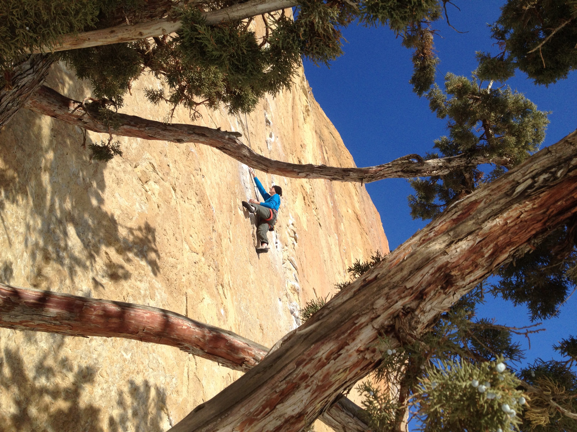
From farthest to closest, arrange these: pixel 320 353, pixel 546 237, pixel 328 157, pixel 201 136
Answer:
pixel 328 157, pixel 201 136, pixel 546 237, pixel 320 353

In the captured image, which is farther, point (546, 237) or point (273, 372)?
point (546, 237)

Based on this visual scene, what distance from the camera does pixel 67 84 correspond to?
5238mm

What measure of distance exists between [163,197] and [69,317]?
3.42 m

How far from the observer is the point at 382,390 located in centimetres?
228

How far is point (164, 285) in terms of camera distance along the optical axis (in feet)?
18.7

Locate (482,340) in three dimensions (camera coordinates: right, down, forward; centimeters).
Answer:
(175, 113, 361)

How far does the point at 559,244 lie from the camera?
9.95 feet

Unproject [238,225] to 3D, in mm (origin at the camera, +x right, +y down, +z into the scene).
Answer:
(-1097, 201, 8859)

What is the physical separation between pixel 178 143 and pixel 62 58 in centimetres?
161

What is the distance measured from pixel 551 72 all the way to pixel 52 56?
4.69m

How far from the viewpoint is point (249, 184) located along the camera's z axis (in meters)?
10.3

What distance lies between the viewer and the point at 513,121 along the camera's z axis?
5531 mm

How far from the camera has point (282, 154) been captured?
46.4ft

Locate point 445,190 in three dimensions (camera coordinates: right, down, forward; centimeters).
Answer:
(249, -41, 634)

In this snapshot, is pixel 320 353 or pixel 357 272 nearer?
pixel 320 353

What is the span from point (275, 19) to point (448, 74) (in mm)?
4364

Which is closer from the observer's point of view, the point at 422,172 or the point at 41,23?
the point at 41,23

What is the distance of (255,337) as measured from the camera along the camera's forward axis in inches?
321

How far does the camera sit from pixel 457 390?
5.63 ft

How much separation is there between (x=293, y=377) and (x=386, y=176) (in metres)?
3.04

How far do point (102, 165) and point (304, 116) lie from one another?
13.9 metres

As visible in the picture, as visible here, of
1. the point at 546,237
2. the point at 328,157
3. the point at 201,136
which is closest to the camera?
the point at 546,237
